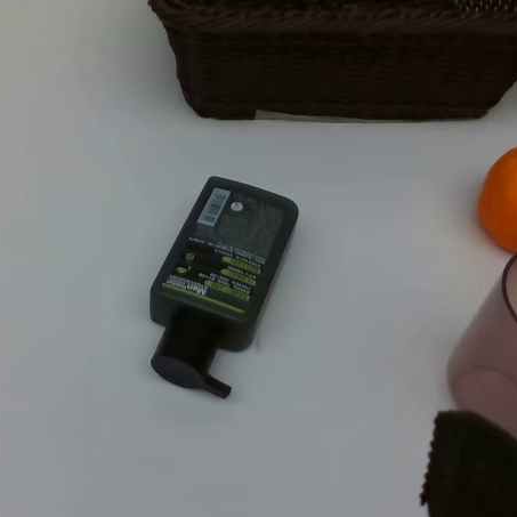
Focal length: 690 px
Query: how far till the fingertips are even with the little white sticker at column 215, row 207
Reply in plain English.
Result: The gripper's remaining advance to be level with the little white sticker at column 215, row 207 is 31.9 cm.
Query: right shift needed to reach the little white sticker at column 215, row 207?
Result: yep
